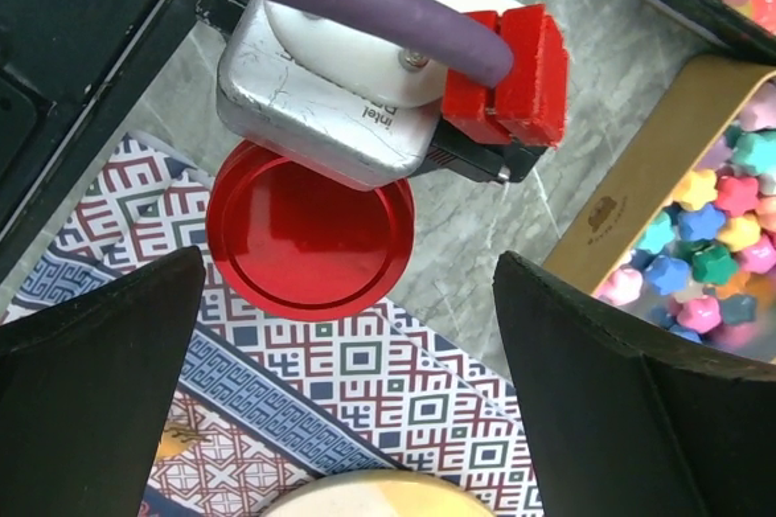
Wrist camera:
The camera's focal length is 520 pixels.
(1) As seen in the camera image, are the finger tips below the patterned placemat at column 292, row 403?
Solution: No.
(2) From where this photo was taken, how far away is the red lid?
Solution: 6.2 in.
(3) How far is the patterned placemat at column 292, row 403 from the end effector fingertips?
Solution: 8.7 in.
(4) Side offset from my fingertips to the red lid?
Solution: 0.4 in left.
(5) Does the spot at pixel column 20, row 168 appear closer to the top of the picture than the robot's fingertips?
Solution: Yes.
